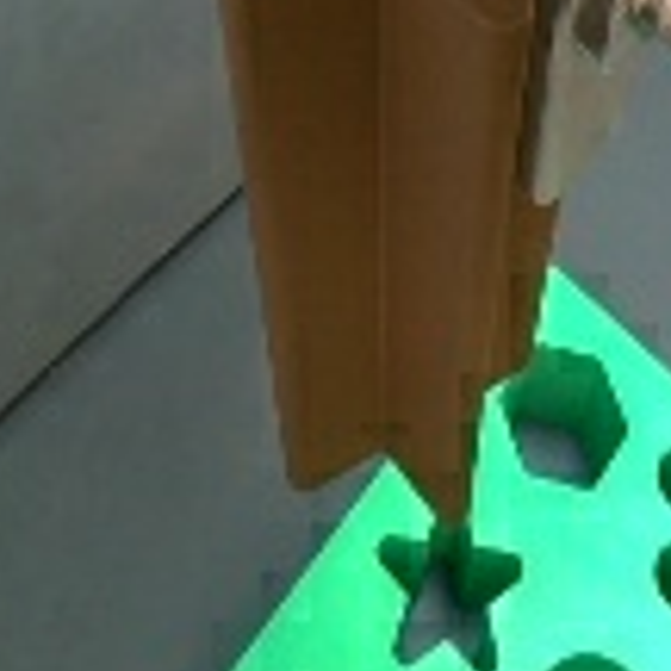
Query: Could you estimate how far the spot at [400, 512] is from the camera, in millimeters? Leave out the unit.
Result: 388
Query: Is it the spot at [344, 164] or the spot at [139, 108] that's closer to the camera?
Result: spot at [344, 164]
Query: Estimate the distance between the camera and the spot at [21, 96]. Report lengths in millimeters. Leave out the unit.
Result: 445
Query: Estimate depth: the spot at [611, 593]. Report lengths in millimeters. Leave out the unit.
Result: 375
Query: Need the camera-distance difference: the spot at [108, 369] minus the spot at [326, 220]. Report lengths in millimeters. Leave out the unit.
Result: 334
Query: I'm wondering how far the spot at [611, 593] is from the spot at [139, 108]. Report lengths in millimeters. Leave out the unit.
Result: 275
